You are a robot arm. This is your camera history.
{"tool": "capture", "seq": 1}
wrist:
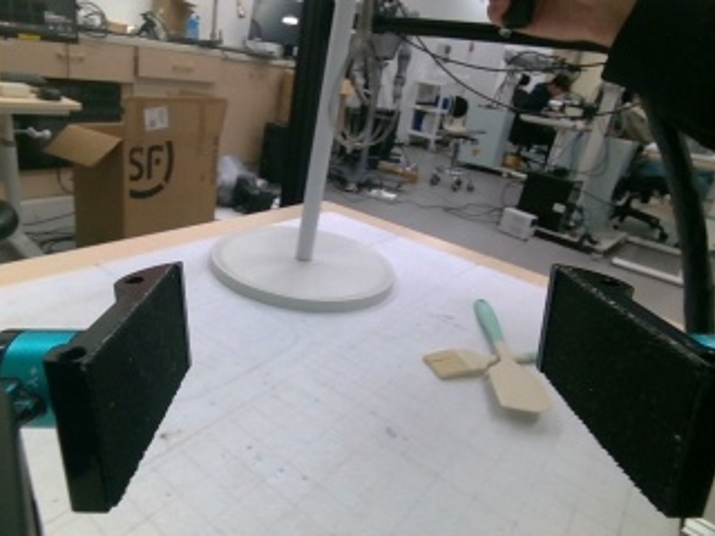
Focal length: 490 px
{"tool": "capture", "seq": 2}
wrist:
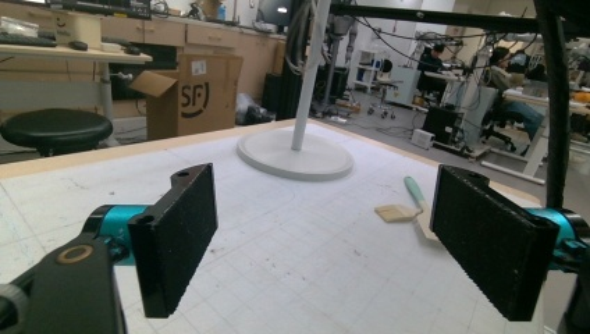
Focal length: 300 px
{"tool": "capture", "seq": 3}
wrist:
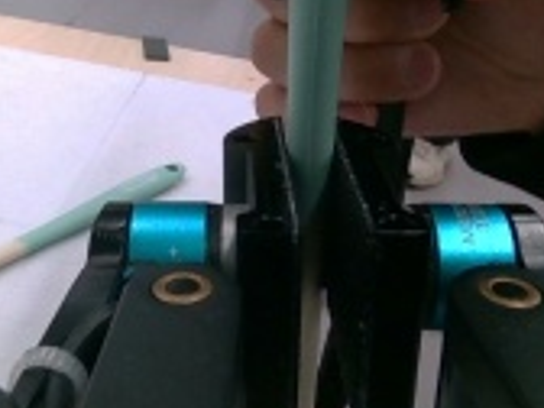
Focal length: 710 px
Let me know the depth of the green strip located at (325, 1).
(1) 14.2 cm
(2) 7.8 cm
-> 2
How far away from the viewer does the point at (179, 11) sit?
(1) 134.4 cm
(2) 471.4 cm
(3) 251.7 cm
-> 3
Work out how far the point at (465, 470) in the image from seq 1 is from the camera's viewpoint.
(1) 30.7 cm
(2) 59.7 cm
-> 1
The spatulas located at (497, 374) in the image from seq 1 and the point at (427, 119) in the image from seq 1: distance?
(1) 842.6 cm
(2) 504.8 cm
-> 2
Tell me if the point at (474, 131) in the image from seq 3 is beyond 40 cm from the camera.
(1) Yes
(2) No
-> 2
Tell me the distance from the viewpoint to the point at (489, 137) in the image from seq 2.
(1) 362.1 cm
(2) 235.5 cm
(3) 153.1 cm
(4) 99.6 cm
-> 1
